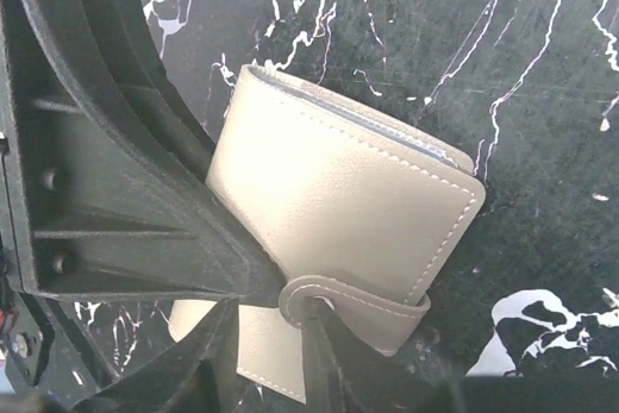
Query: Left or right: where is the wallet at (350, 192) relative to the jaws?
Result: Looks like right.
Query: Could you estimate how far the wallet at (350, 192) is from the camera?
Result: Looks like 14.9 centimeters.
